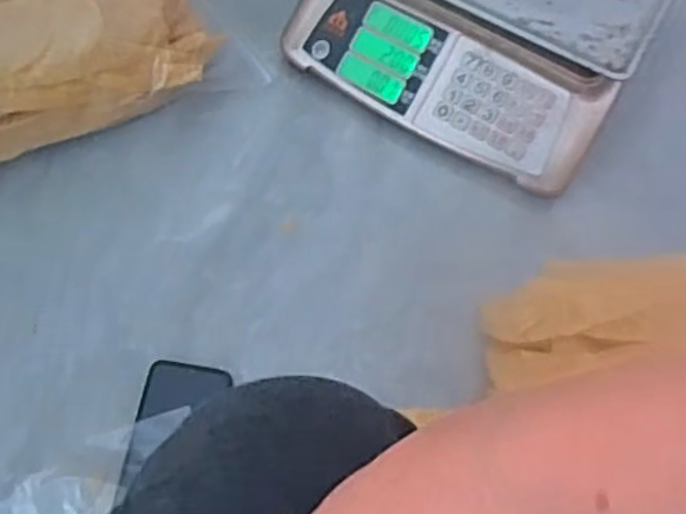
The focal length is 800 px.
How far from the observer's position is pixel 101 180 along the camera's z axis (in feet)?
2.716

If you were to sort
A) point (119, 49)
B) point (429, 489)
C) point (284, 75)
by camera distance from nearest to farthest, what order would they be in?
1. point (429, 489)
2. point (119, 49)
3. point (284, 75)

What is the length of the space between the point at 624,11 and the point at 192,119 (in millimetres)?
460

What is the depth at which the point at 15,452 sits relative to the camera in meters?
0.713

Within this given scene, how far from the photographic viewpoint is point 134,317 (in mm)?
761

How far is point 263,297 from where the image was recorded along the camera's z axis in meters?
0.772

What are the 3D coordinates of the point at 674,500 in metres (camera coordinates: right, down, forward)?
(0.091, 0.066, 0.227)

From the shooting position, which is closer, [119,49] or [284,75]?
[119,49]

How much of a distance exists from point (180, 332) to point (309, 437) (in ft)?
1.556

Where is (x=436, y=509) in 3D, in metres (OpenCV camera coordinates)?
(0.025, 0.066, 0.219)

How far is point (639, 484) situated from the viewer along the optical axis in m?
0.224

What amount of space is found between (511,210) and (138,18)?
41.7cm

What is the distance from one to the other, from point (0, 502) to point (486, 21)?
62.9cm

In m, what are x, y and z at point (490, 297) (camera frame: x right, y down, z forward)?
(0.139, 0.036, 0.764)

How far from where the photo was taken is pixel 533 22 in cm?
78.7

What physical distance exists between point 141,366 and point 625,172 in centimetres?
53.0

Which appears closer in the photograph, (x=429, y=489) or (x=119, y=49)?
(x=429, y=489)

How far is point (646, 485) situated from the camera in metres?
0.225

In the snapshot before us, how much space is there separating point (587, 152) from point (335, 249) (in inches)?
11.10

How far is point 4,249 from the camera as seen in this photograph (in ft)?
2.579

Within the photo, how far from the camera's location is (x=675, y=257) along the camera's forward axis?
775 millimetres

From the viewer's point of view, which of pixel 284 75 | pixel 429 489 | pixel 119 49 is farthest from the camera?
pixel 284 75
